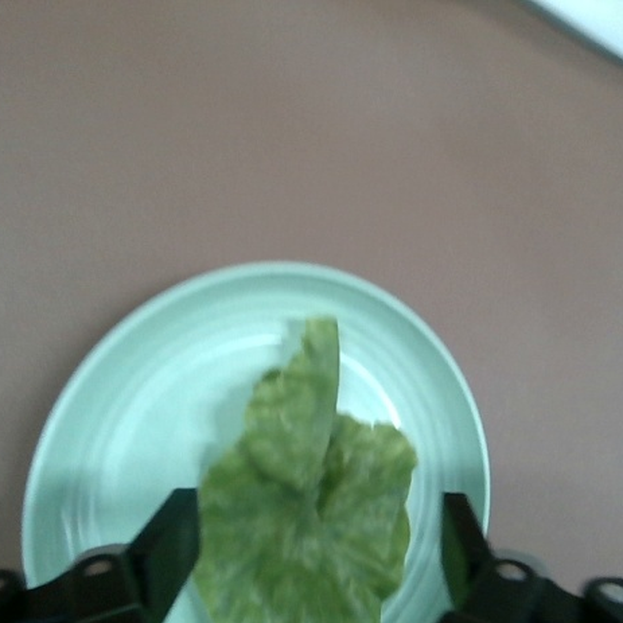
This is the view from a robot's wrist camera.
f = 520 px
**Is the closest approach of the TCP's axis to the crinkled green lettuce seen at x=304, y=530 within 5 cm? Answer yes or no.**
Yes.

